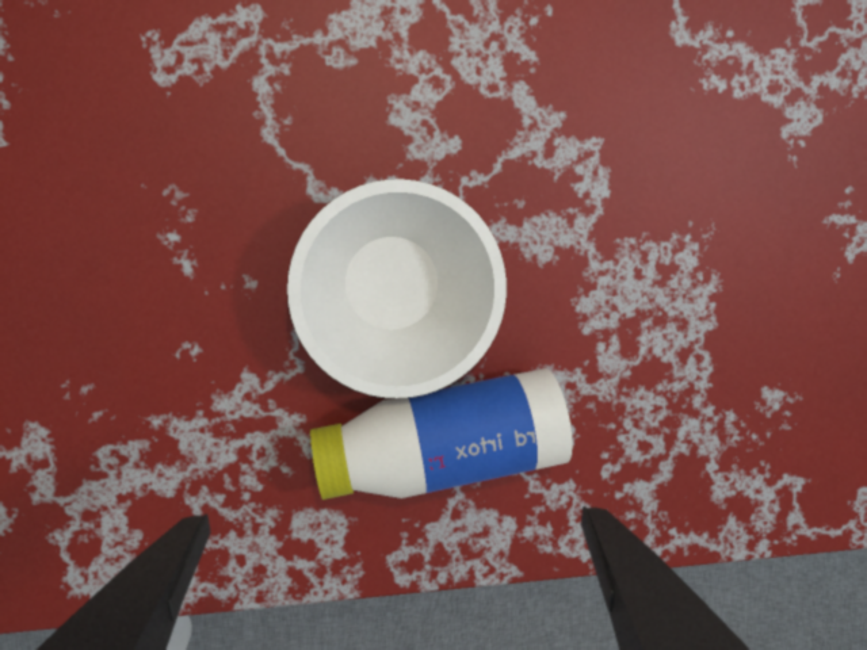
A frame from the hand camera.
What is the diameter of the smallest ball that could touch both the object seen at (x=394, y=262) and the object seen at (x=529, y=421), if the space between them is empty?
0.9 cm
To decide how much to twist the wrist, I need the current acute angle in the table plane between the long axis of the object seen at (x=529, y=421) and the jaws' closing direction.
8 deg
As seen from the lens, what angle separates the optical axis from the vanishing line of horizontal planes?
78 deg
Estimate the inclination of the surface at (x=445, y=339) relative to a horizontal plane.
62 deg
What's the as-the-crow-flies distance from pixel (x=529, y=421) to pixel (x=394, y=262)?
9.1 cm
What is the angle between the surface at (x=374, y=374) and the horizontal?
66 deg
